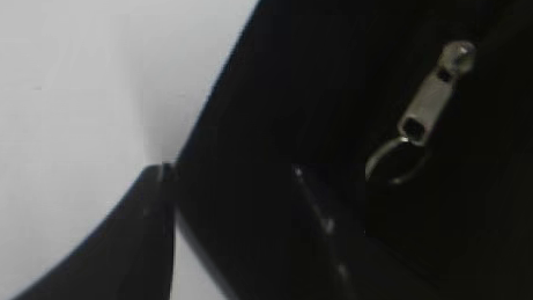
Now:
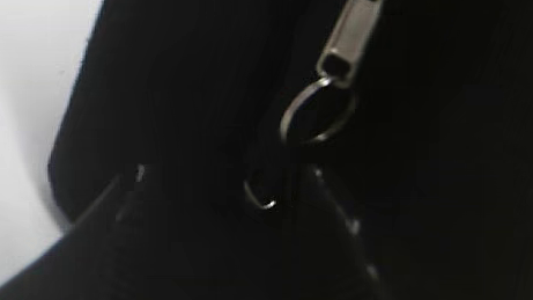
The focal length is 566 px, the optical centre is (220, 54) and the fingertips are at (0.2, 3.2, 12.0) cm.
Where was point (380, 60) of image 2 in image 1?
[448, 129]
